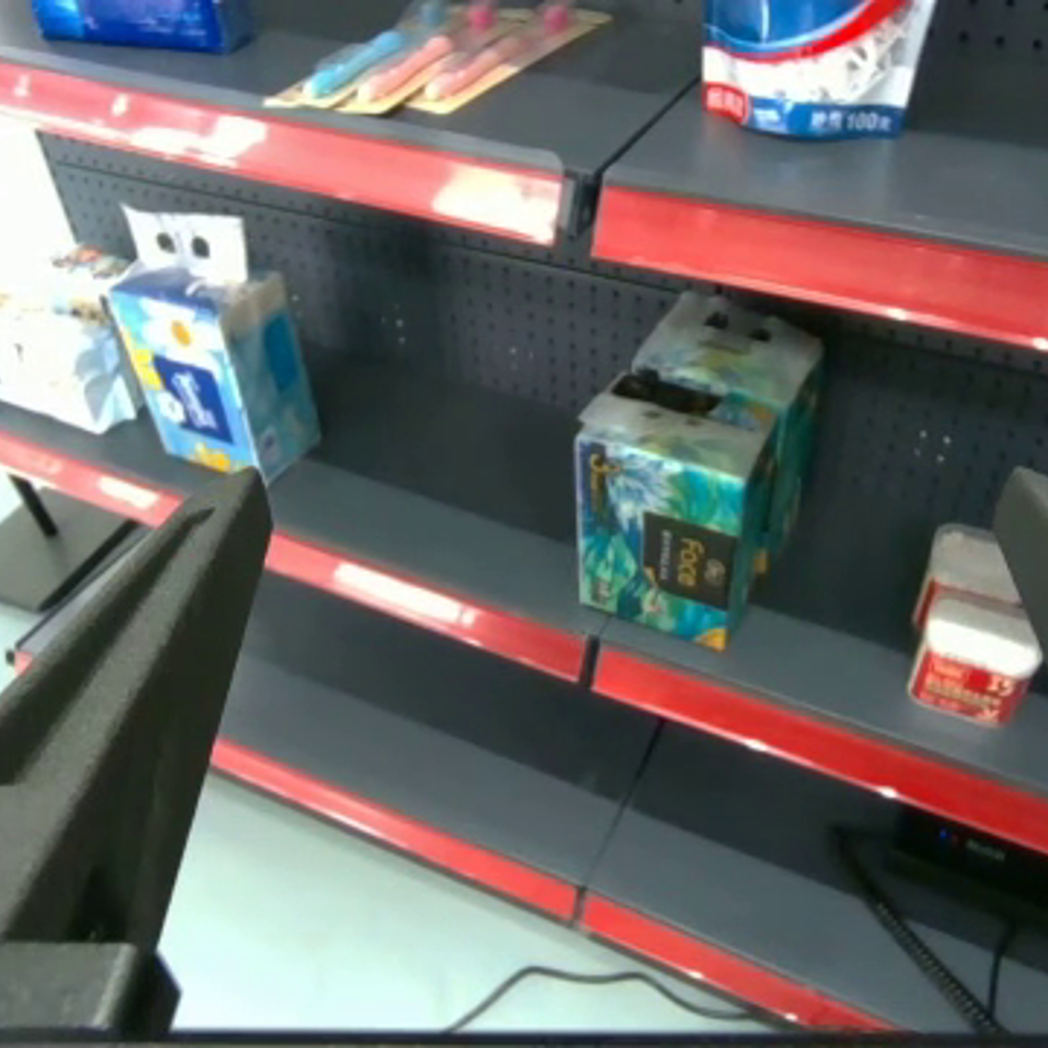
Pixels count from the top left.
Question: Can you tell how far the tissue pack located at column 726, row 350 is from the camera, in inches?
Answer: The camera is separated from the tissue pack located at column 726, row 350 by 30.0 inches.

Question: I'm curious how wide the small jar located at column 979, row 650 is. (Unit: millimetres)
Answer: The estimated width of the small jar located at column 979, row 650 is 79 millimetres.

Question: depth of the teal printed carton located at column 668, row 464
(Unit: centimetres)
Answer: The depth of the teal printed carton located at column 668, row 464 is 67.5 centimetres.

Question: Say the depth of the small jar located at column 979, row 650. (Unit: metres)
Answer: The small jar located at column 979, row 650 is at a depth of 0.697 metres.

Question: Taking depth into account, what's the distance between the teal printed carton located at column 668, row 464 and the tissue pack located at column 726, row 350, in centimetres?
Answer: distance from the teal printed carton located at column 668, row 464 to the tissue pack located at column 726, row 350 is roughly 14.4 centimetres

